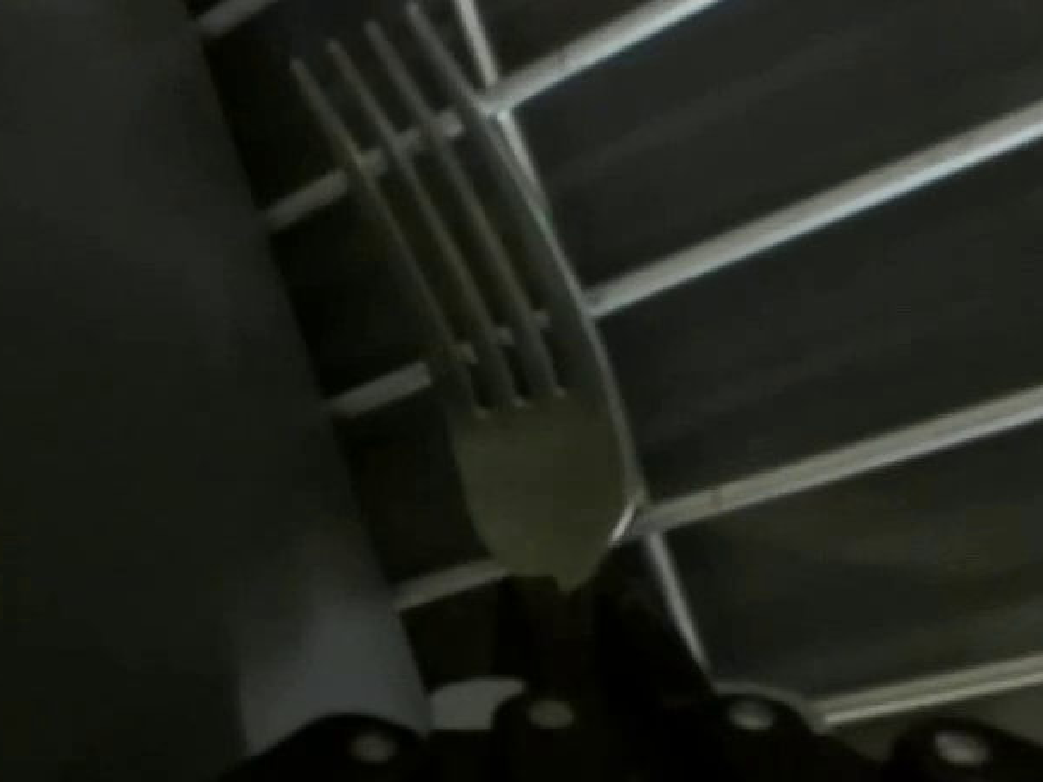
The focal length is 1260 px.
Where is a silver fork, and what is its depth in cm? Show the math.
Position in the image: (543, 482)
Opposite edges: (373, 25), (593, 573)
Size in pixels = sqrt((593 - 373)^2 + (573 - 25)^2) = 591 px
Actual size ≈ 8.6 cm
Depth = focal length * actual size / size in pixels = 1260 * 8.6 / 591 = 18.3 cm
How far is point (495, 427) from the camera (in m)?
0.181
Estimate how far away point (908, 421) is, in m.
0.170
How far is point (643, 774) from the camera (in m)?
0.136
